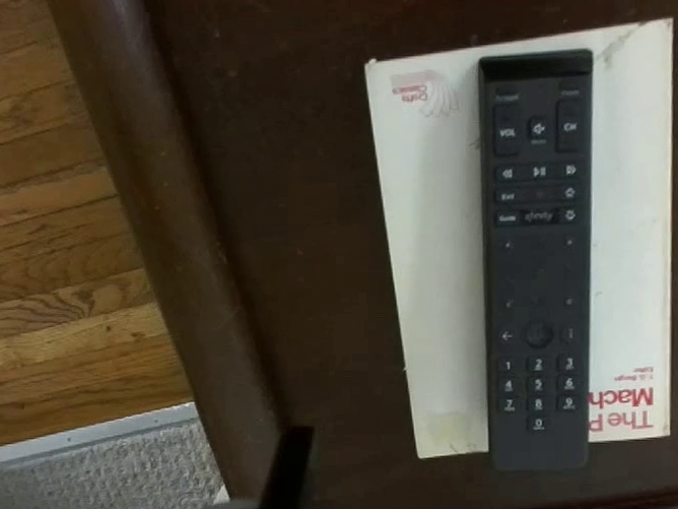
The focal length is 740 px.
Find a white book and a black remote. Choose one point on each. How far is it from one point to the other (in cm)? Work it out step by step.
White book: at (424, 104), depth ≈ 31.8 cm
Black remote: at (537, 85), depth ≈ 29.7 cm
Offset in the image plane ≈ 4.3 cm
Depth offset = 31.8 - 29.7 = 2.1 cm
Total distance = √(offset in the image plane² + depth offset²) = √(4.3² + 2.1²) = 4.8 cm
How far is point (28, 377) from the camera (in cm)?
121.2
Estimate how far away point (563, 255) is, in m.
0.320
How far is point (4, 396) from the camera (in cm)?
123.1
